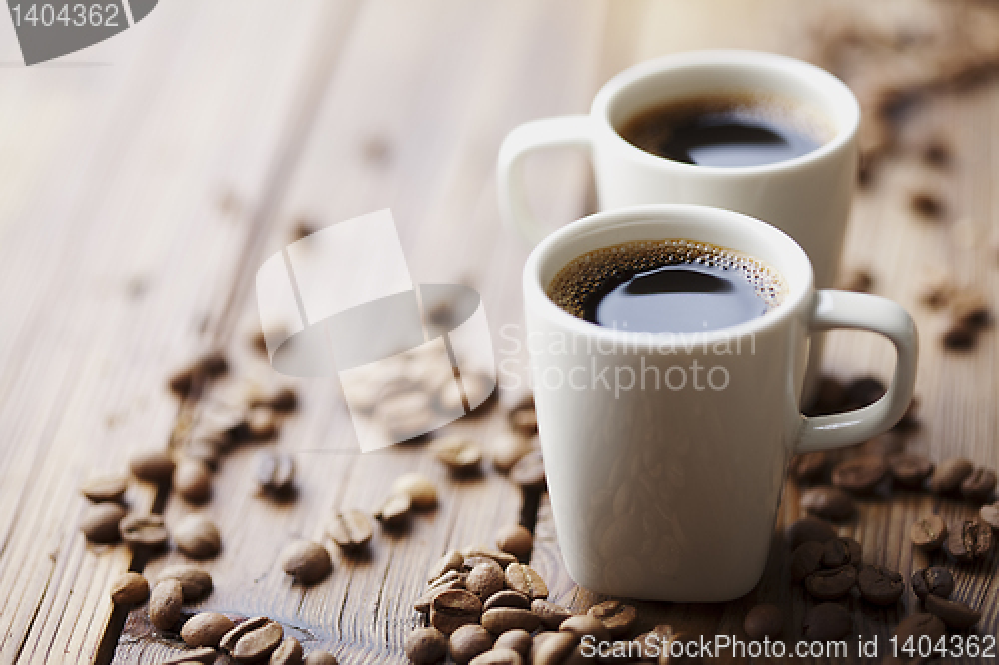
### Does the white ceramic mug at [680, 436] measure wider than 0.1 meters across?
No.

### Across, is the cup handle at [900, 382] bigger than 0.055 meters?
No.

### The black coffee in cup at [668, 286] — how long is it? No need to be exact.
~0.05 meters.

